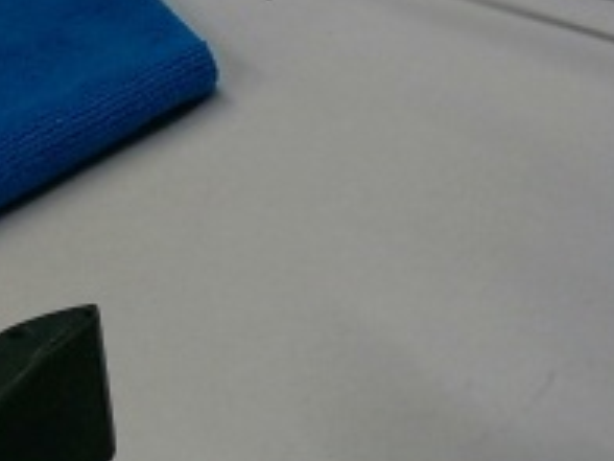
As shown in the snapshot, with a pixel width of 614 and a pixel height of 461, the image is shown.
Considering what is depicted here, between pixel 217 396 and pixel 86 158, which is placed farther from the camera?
pixel 86 158

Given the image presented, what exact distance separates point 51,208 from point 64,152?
0.018m

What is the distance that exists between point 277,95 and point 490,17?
77 millimetres

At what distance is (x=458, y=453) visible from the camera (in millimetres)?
135

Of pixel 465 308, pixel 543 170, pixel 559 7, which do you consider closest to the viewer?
pixel 465 308

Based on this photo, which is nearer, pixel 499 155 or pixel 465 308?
pixel 465 308

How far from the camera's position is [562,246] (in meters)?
0.162

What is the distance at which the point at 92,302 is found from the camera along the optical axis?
7.62 inches

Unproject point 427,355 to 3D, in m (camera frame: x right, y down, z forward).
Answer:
(0.028, 0.029, 0.152)

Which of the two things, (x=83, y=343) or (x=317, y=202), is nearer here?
(x=83, y=343)

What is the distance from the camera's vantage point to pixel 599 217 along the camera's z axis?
165 millimetres

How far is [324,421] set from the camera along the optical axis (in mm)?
149

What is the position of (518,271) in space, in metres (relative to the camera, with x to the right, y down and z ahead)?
(0.052, 0.010, 0.161)

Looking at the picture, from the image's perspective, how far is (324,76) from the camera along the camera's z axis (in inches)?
9.24

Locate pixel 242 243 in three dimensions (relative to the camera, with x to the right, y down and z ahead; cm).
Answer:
(-1.7, 0.4, 19.3)

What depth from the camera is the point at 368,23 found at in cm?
25.0

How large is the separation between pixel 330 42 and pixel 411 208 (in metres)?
0.090

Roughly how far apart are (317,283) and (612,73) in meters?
0.109

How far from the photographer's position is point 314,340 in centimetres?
16.4

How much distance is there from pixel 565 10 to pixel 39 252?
18.5cm

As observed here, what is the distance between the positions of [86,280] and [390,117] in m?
0.102

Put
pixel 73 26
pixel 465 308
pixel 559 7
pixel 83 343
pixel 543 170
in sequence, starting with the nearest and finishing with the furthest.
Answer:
1. pixel 83 343
2. pixel 465 308
3. pixel 543 170
4. pixel 559 7
5. pixel 73 26

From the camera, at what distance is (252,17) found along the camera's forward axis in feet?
0.899
